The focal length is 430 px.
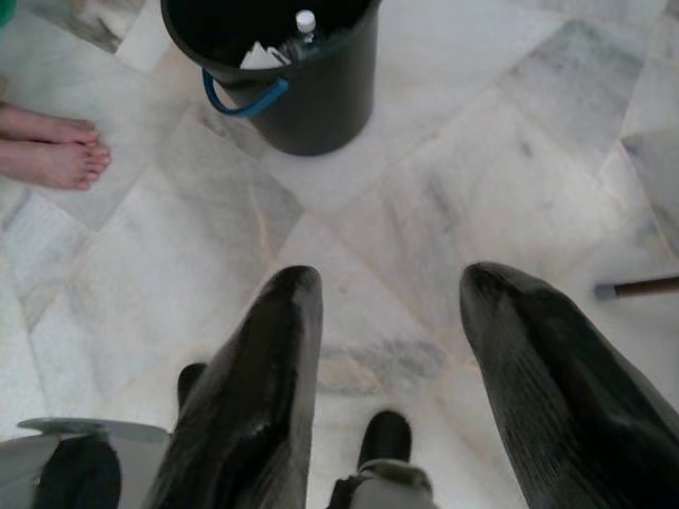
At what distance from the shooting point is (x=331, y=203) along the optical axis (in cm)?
76.7

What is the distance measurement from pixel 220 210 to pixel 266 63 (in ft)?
0.905

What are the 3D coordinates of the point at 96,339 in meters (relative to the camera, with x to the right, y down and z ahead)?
(-0.425, 0.158, 0.771)

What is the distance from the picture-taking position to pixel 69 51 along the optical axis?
0.936 m

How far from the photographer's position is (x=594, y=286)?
699mm

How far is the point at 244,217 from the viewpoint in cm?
78.2

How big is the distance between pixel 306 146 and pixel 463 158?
0.280 m

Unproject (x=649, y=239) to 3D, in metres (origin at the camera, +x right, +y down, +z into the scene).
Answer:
(0.523, -0.021, 0.707)

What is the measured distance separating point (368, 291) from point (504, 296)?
652 mm

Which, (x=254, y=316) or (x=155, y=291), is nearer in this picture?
(x=254, y=316)

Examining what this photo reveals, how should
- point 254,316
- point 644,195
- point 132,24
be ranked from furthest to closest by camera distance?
point 132,24
point 644,195
point 254,316

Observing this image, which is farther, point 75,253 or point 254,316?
point 75,253

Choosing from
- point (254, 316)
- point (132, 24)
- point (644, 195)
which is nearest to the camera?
point (254, 316)

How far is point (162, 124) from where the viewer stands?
857mm

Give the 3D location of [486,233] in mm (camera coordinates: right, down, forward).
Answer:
(258, -30, 732)

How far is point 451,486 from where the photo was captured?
64.4cm

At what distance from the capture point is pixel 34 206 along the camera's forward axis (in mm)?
862

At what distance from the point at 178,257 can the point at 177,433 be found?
772 mm

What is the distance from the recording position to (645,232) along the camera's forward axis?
710 millimetres

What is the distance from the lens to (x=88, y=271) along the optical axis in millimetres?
806

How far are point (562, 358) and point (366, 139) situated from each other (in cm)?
76.0

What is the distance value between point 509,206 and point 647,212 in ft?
0.741
